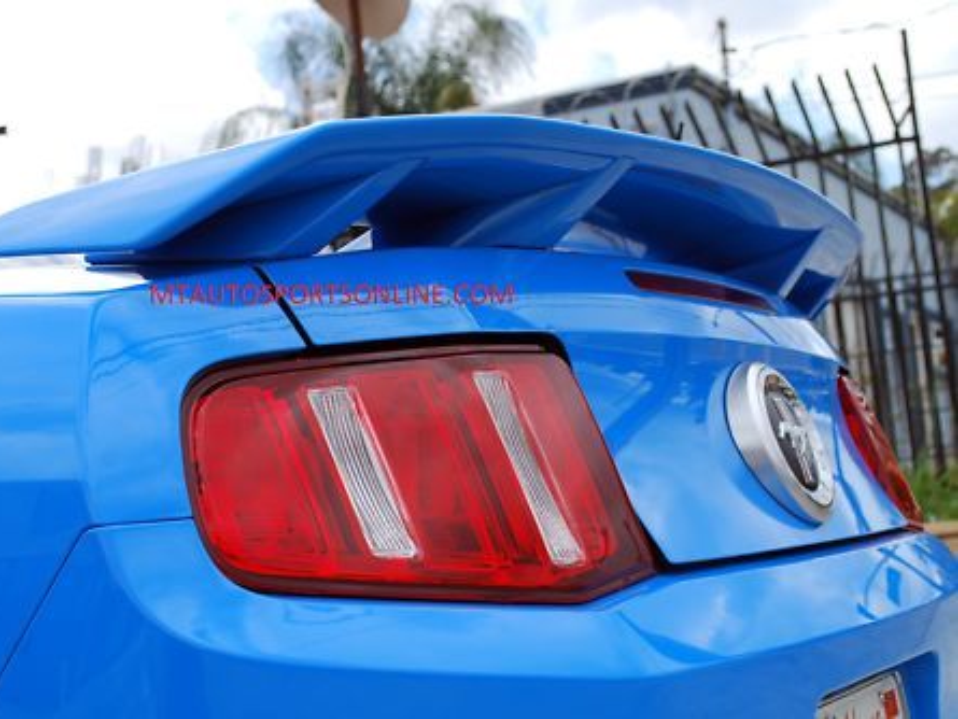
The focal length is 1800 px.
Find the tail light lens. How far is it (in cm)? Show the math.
Location: (410, 478)
Endpoints: (190, 457), (625, 500)
Size in the image = √((625 - 190)² + (500 - 457)²) = 437 px
Physical size ≈ 33.9 cm
Distance = focal length · physical size / size in the image = 1800 · 33.9 / 437 = 139.6 cm
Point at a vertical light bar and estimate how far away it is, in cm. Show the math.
Location: (528, 470)
Endpoints: (485, 373), (569, 565)
Size in the image = √((569 - 485)² + (565 - 373)²) = 210 px
Physical size ≈ 16.6 cm
Distance = focal length · physical size / size in the image = 1800 · 16.6 / 210 = 142.3 cm
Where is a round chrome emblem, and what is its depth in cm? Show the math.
Location: (780, 440)
Endpoints: (739, 367), (823, 519)
Size in the image = √((823 - 739)² + (519 - 367)²) = 174 px
Physical size ≈ 15.7 cm
Distance = focal length · physical size / size in the image = 1800 · 15.7 / 174 = 162.4 cm
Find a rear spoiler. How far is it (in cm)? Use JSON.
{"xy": [448, 205], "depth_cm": 161.7}
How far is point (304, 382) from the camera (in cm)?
140.5
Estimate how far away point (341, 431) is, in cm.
140.0
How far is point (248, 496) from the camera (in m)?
1.38
